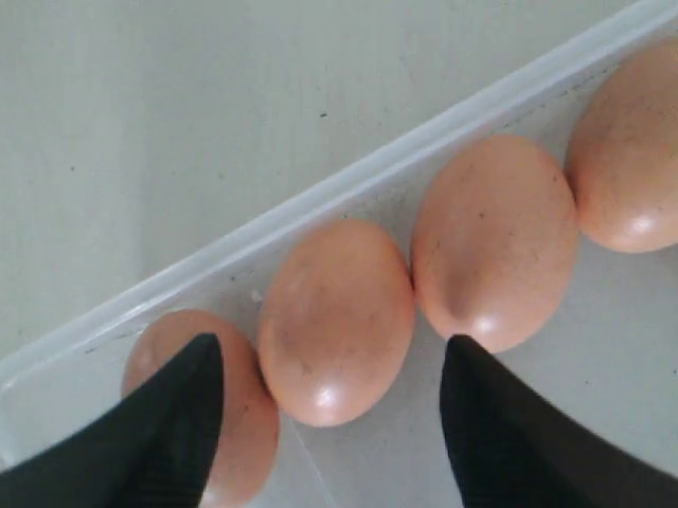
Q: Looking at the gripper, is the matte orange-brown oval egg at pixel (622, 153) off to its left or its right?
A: right
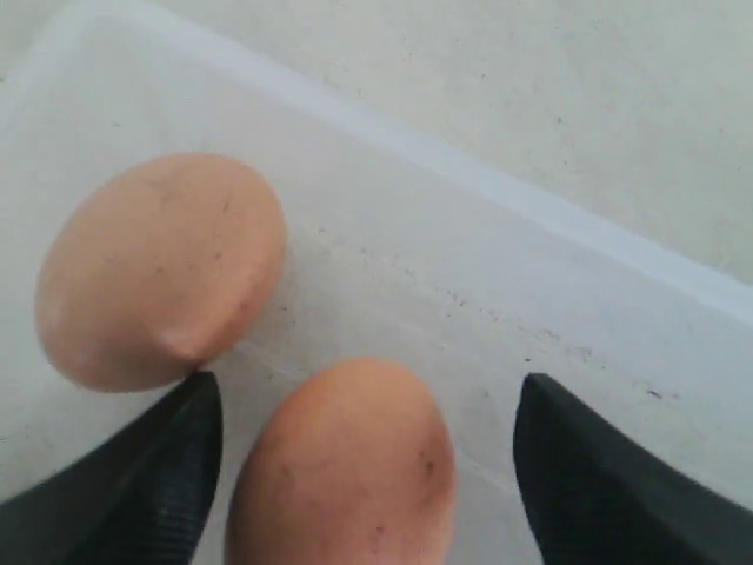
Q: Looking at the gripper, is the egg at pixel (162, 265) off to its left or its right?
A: left
